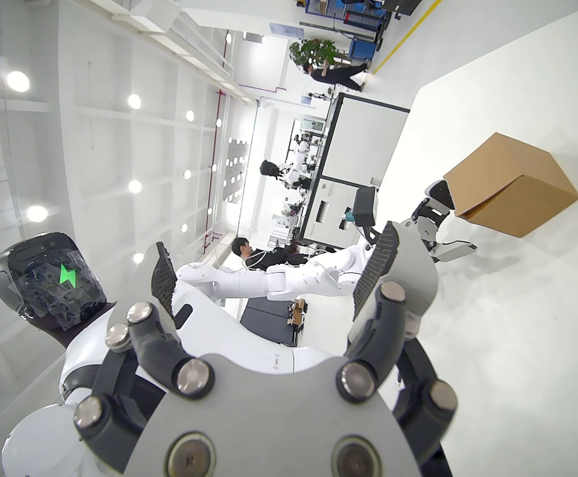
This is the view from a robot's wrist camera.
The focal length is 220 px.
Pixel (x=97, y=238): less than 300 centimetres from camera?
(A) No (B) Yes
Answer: A
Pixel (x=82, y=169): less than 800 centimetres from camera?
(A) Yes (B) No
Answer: A
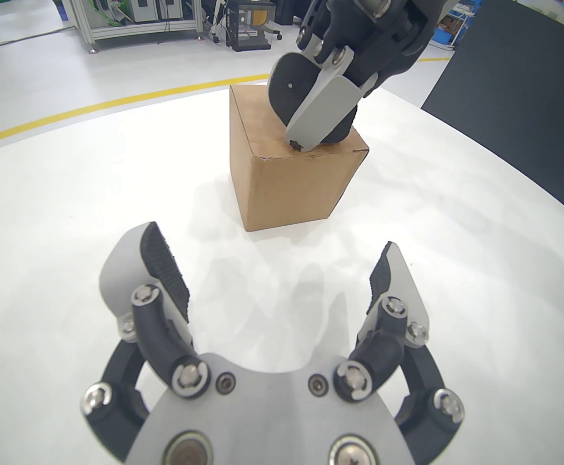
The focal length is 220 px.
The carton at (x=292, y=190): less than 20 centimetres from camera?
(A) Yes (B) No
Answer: A
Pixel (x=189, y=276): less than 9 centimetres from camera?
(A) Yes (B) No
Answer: B
